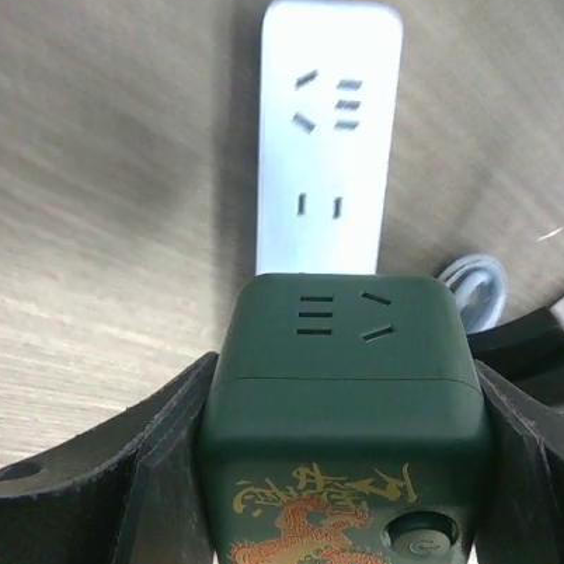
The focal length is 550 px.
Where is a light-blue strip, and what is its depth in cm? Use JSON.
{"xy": [327, 153], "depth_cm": 19.8}
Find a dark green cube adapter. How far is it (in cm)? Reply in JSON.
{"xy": [344, 420], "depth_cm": 9.7}
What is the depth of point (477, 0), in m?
0.248
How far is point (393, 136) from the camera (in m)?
0.251
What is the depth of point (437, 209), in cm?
28.7
